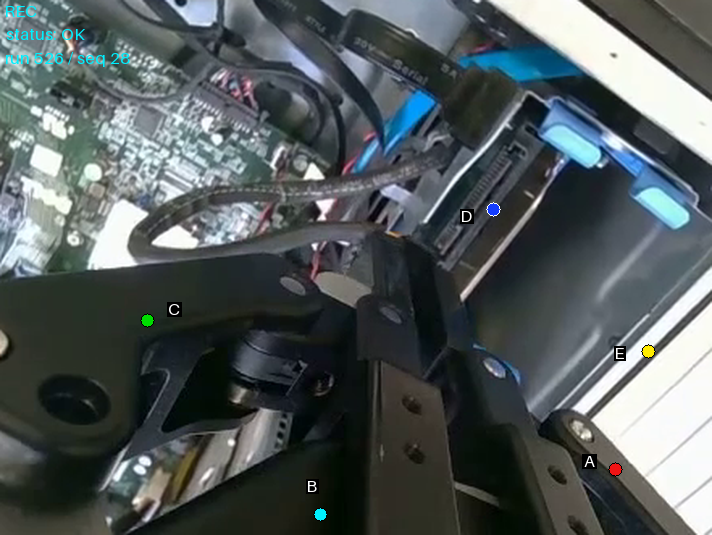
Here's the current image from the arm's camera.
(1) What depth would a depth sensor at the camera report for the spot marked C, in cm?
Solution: 8.8 cm
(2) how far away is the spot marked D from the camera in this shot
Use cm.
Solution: 18.2 cm
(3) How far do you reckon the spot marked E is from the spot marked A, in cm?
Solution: 8.5 cm
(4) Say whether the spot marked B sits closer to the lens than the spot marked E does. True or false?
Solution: True
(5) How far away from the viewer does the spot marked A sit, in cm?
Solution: 10.8 cm
